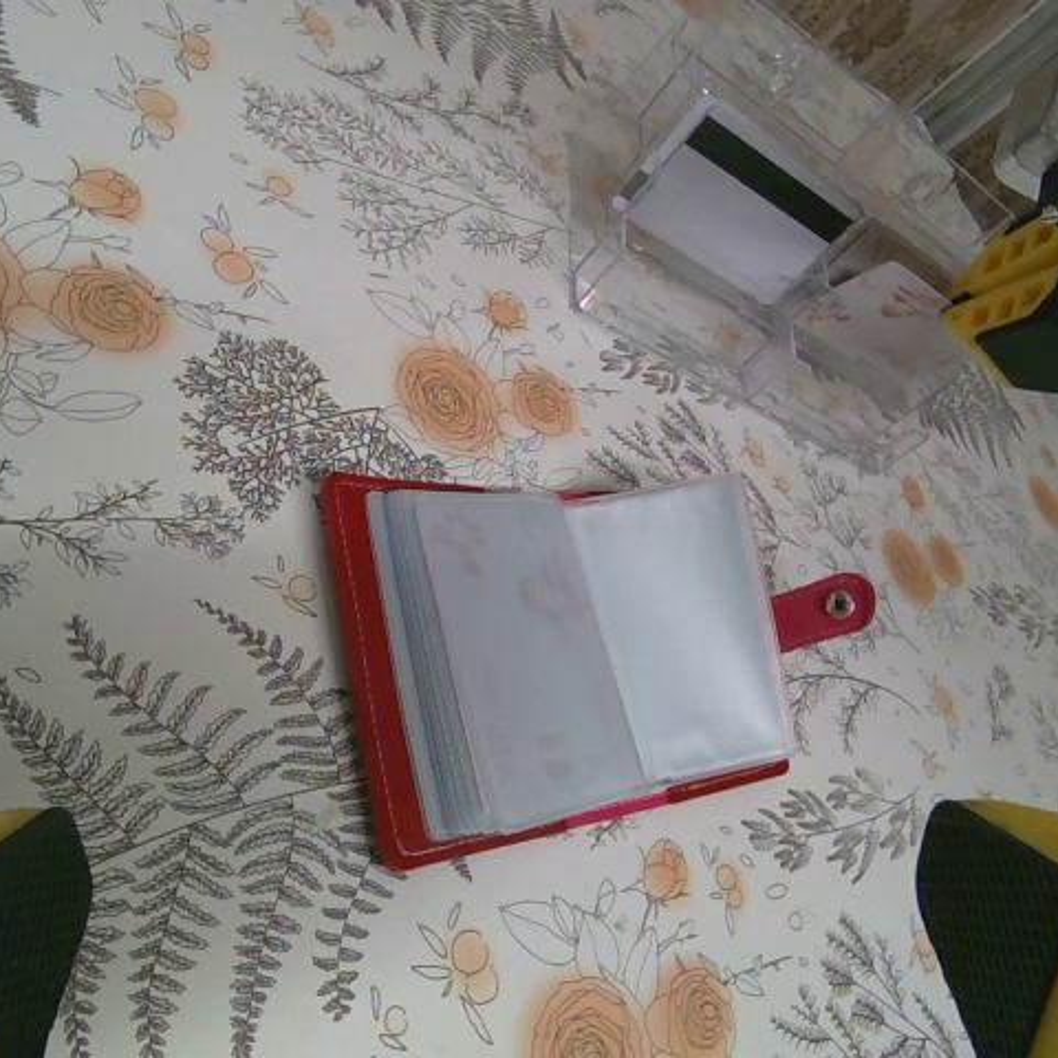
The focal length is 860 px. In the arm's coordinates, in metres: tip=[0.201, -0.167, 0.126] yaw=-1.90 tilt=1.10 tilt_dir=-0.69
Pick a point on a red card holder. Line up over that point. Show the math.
Red card holder: pixel (812, 616)
Where the gripper would land: (181, 932)
Gap right in the image ~ 0.201 m
Gap up in the image ~ 0.112 m
Image right, in the arm's axes = (cos(yaw), sin(yaw)) = (cos(-1.90), sin(-1.90)) = (-0.323, -0.946)
Image up, in the arm's axes = (-sin(yaw), cos(yaw)) = (0.946, -0.323)
Move = gap right * image right + gap up * image up = 0.201 * (-0.323, -0.946) + 0.112 * (0.946, -0.323) = (0.041, -0.226) m
Goal = tip + move = (0.201, -0.167) + (0.041, -0.226) = (0.242, -0.393) m
Length of the move = sqrt(0.041**2 + (-0.226)**2) = 0.230 m
Lined up before the move (within 0.02 m)? 0.230 >= 0.02, so no
